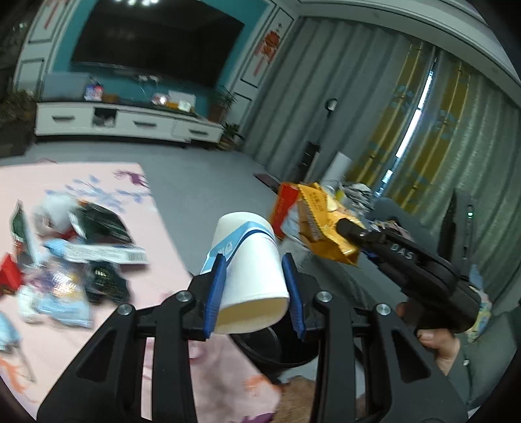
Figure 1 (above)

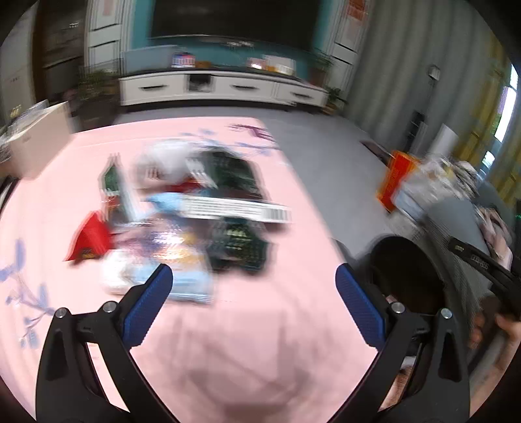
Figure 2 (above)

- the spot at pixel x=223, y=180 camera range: 0.8 ft
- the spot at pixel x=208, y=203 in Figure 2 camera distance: 0.7 ft
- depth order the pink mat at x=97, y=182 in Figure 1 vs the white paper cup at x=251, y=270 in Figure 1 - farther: The pink mat
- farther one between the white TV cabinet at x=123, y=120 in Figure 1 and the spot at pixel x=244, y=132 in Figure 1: The spot at pixel x=244, y=132 in Figure 1
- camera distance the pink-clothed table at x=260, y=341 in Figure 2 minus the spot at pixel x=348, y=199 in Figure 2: -2.9 ft
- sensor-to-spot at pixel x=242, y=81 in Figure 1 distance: 7.1 ft
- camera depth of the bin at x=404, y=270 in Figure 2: 1.0 ft
